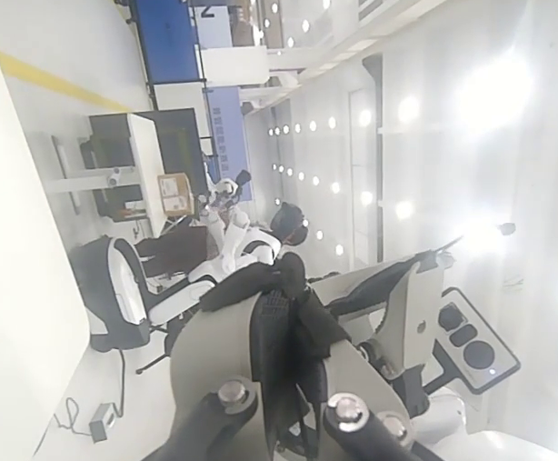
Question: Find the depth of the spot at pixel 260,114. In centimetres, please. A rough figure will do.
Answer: Roughly 799 cm.

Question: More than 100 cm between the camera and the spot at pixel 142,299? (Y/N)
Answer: Y

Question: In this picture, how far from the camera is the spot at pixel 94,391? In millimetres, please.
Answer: Maybe 2156 mm.

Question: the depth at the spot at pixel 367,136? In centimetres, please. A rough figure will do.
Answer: About 657 cm.

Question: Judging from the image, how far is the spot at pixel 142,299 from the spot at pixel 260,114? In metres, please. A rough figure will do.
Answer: About 6.25 m apart.

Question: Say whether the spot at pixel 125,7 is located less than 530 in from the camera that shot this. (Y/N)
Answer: Y

